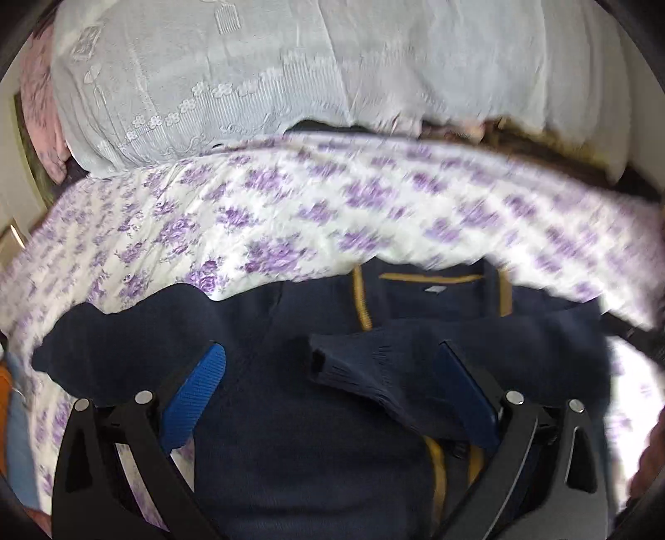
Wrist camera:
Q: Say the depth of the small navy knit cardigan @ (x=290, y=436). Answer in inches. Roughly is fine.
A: 5 inches.
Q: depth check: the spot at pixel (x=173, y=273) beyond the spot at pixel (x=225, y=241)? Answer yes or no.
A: No.
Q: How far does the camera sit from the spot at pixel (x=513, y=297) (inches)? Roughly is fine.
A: 8 inches.
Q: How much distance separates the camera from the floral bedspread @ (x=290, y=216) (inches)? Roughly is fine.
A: 13 inches.
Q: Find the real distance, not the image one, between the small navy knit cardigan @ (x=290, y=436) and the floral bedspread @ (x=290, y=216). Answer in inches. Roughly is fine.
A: 10 inches.
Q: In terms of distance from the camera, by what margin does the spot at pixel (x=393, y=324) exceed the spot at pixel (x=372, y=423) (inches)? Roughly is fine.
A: 2 inches.
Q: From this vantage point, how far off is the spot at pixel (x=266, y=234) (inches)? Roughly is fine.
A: 12 inches.
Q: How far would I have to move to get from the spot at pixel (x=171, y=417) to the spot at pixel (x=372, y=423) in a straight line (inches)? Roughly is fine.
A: 5 inches.
